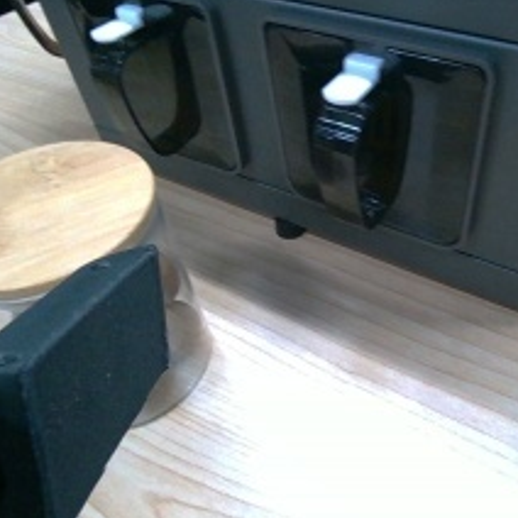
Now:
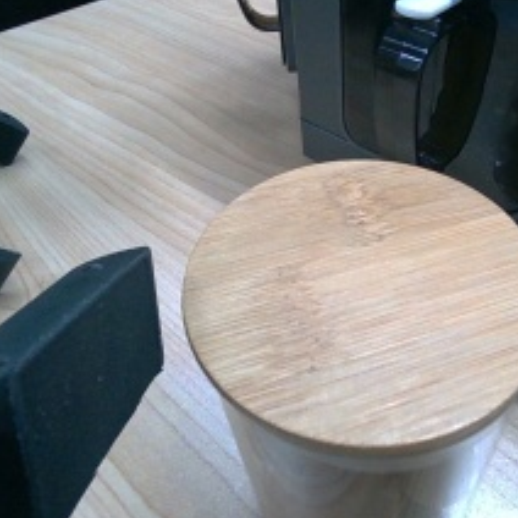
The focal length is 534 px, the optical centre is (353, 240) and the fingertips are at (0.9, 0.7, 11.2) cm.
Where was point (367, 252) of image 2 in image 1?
[47, 195]
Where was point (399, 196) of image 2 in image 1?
[78, 161]
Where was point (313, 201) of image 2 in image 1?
[20, 171]
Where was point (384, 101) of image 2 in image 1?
[108, 103]
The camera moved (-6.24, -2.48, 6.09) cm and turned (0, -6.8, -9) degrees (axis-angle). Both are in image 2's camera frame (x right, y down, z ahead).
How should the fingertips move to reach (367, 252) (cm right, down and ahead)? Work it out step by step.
In image 1: (47, 195)
Lens distortion: small
Corrected for the turn = (47, 195) rotated by (0, 6.8, 9) degrees = (136, 158)
Disparity in x = 136 - 367 = -231 px
Pixels from centre = 136 - 353 = -217 px
Depth = (focal length · move right - pixels from centre · move ahead) / disparity = (534 · (-6.24) - (-217) · 6.09) / (-231) = (-3332.16 - (-1321.53)) / (-231) = -2010.63 / (-231) = 8.7 cm
Right of the camera = (x - centre x) · depth / focal length = (367 - 353) · 8.7 / 534 = 0.2 cm
Down from the camera = (y - centre y) · depth / focal length = (252 - 240) · 8.7 / 534 = 0.2 cm
Offset = (right, down, depth) - fingertips = (0.2, 0.2, 8.7) - (0.9, 0.7, 11.2) = (-0.7, -0.5, -2.5) cm
Between the fingers? maybe
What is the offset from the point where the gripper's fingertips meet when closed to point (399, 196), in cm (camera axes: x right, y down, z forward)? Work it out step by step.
In image 1: (78, 161)
Lens distortion: small
Corrected for the turn = (78, 161) rotated by (0, 6.8, 9) degrees = (168, 130)
Disparity in x = 168 - 399 = -231 px
Pixels from centre = 168 - 353 = -185 px
Depth = (focal length · move right - pixels from centre · move ahead) / disparity = (534 · (-6.24) - (-185) · 6.09) / (-231) = (-3332.16 - (-1126.65)) / (-231) = -2205.51 / (-231) = 9.5 cm
Right of the camera = (x - centre x) · depth / focal length = (399 - 353) · 9.5 / 534 = 0.8 cm
Down from the camera = (y - centre y) · depth / focal length = (196 - 240) · 9.5 / 534 = -0.8 cm
Offset = (right, down, depth) - fingertips = (0.8, -0.8, 9.5) - (0.9, 0.7, 11.2) = (-0.1, -1.5, -1.7) cm
Between the fingers? no
